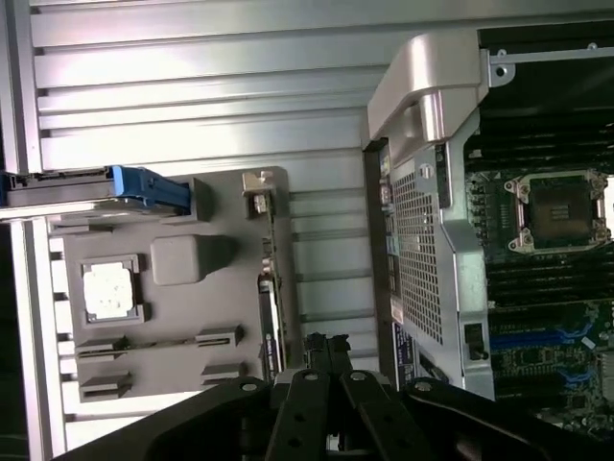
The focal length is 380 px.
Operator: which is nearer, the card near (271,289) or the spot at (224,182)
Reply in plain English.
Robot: The card near (271,289) and the spot at (224,182) differ in depth, and the closer of them is the card near (271,289).
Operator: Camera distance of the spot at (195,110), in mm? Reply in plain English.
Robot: Seen from the camera, the spot at (195,110) lies at a depth of 371mm.
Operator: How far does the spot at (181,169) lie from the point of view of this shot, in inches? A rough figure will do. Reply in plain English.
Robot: The camera sees the spot at (181,169) at a depth of 15in.
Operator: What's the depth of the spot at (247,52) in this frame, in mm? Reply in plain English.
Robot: From where the picture was taken, the spot at (247,52) is about 370mm away.
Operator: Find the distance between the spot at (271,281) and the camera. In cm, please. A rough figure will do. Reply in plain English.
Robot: Looking through the camera, the spot at (271,281) is about 29cm away.
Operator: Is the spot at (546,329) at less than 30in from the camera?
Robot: Yes.
